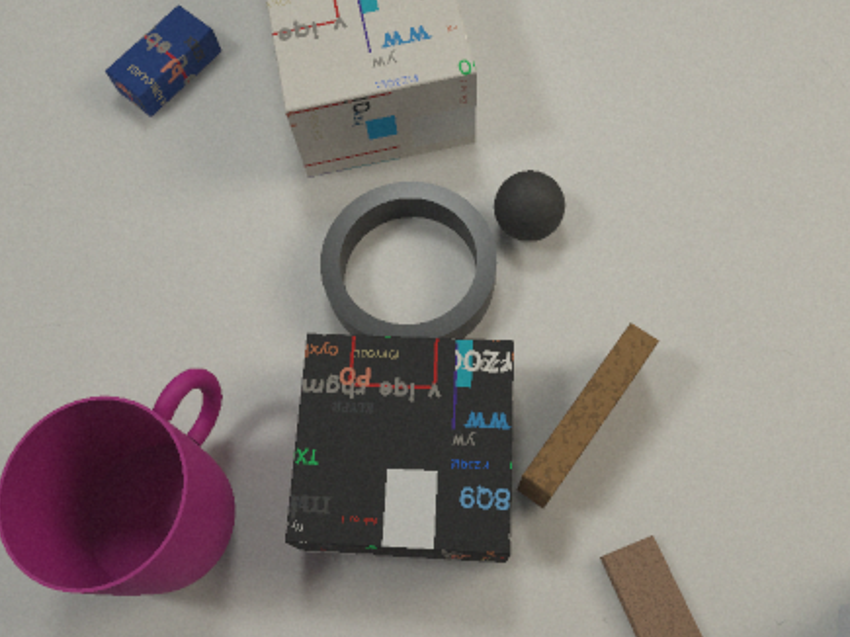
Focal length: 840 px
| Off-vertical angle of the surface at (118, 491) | 90 deg |
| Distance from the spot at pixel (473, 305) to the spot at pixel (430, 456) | 9 cm |
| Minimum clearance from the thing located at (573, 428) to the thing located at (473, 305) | 7 cm |
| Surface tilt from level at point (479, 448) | 0 deg |
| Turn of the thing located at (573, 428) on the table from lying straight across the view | 53 deg |
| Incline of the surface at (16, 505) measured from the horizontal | 90 deg |
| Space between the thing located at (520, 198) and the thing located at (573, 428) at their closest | 7 cm |
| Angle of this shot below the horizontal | 70 deg |
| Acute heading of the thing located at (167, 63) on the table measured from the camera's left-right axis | 50 deg |
